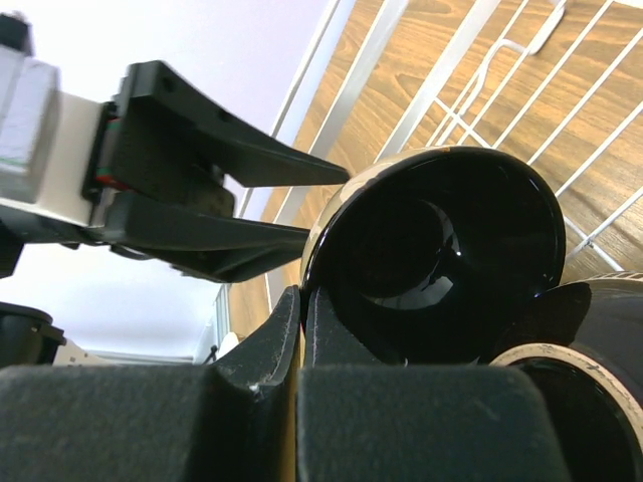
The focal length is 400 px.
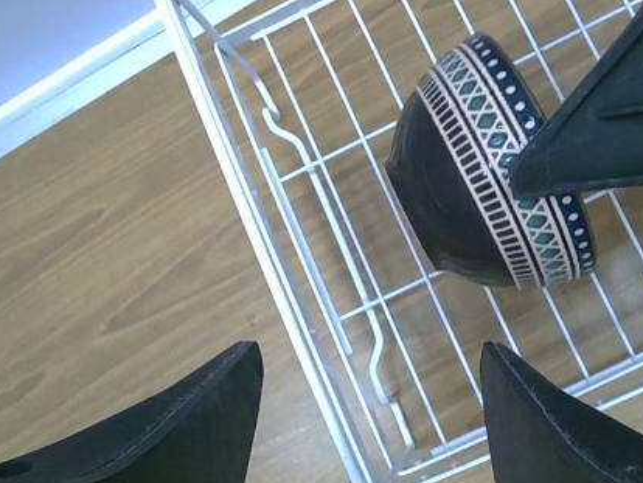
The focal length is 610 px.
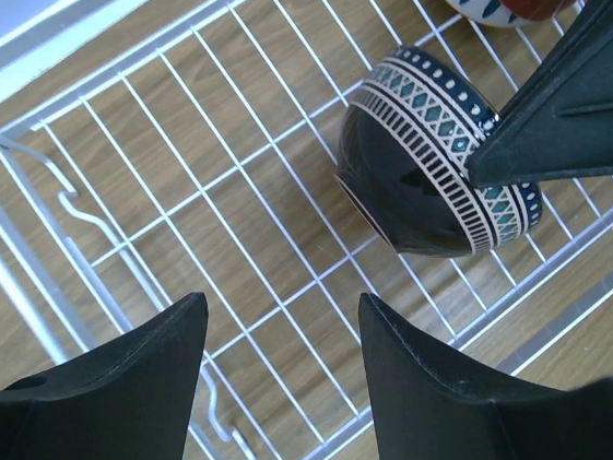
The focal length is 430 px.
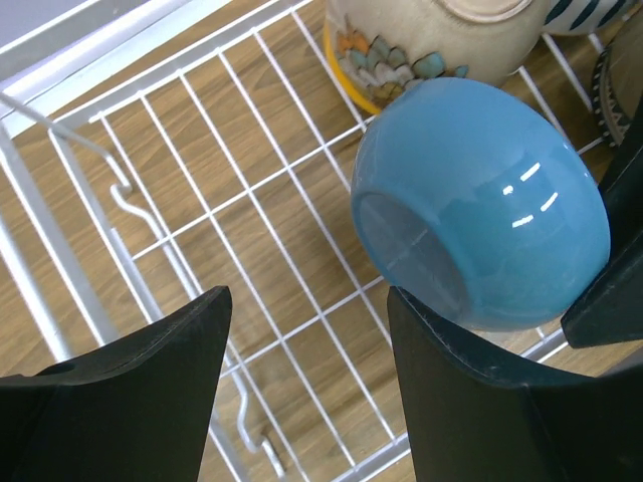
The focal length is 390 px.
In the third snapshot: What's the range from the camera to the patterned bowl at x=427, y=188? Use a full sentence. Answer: The camera depth at the patterned bowl at x=427, y=188 is 17.6 cm.
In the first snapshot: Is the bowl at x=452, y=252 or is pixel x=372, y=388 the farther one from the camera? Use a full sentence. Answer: Seen from the camera, of the bowl at x=452, y=252 and pixel x=372, y=388 the further one is the bowl at x=452, y=252.
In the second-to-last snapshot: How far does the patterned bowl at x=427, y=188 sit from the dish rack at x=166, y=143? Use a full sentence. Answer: distance from the dish rack at x=166, y=143 to the patterned bowl at x=427, y=188 is roughly 19.9 cm
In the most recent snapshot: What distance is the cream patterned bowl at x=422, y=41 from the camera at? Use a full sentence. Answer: The cream patterned bowl at x=422, y=41 sits 17.1 cm from the camera.
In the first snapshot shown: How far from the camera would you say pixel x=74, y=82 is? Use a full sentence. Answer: Measured from the camera, pixel x=74, y=82 is 59.9 cm away.
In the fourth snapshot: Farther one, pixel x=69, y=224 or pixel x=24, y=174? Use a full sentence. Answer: Seen from the camera, of pixel x=69, y=224 and pixel x=24, y=174 the further one is pixel x=69, y=224.
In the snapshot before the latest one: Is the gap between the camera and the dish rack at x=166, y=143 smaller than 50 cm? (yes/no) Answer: yes
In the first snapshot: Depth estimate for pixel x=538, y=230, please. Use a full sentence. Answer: The distance from the camera to pixel x=538, y=230 is 15.9 cm.
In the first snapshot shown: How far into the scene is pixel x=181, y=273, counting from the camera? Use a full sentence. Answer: Pixel x=181, y=273 sits 87.1 cm from the camera.
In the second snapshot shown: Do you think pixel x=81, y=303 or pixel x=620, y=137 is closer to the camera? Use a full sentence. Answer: Of pixel x=620, y=137 and pixel x=81, y=303, the one nearer the lens is pixel x=620, y=137.
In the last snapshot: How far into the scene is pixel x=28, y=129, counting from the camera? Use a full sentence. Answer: The camera depth at pixel x=28, y=129 is 27.7 cm.
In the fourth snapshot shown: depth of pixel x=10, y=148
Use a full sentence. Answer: Pixel x=10, y=148 is at a depth of 17.2 cm.
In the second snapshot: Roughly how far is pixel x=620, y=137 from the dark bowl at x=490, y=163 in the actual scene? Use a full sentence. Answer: Going straight from pixel x=620, y=137 to the dark bowl at x=490, y=163 covers 4.4 cm.
